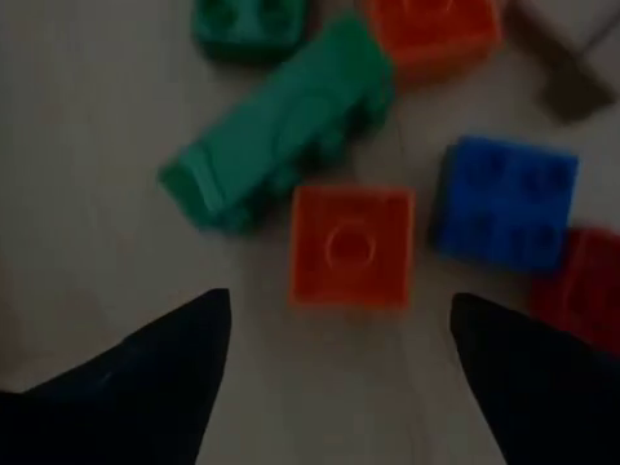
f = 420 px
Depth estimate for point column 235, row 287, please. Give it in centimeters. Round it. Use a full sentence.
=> From where the picture was taken, point column 235, row 287 is about 14 cm away.
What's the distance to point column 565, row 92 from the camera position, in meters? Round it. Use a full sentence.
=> In camera coordinates, point column 565, row 92 has a depth of 0.12 m.
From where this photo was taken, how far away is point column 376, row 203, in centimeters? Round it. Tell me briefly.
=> The depth of point column 376, row 203 is 11 cm.
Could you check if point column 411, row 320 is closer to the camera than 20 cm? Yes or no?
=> Yes
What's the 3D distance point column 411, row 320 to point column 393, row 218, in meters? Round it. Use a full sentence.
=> A straight line from point column 411, row 320 to point column 393, row 218 would be 0.04 m long.
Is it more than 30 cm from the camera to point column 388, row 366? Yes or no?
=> No
